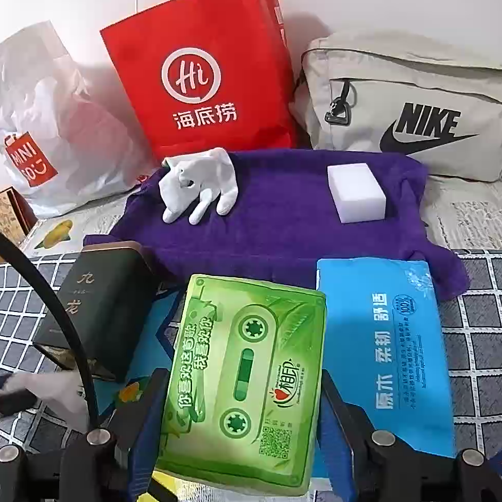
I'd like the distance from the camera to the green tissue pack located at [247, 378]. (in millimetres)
~100 millimetres
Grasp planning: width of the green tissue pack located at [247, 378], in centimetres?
~5 centimetres
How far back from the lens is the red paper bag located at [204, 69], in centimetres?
~33 centimetres
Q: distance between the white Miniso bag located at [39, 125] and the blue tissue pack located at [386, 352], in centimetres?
~49 centimetres
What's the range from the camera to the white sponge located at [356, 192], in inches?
~12 inches
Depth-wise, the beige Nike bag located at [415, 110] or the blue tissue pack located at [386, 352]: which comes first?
The blue tissue pack
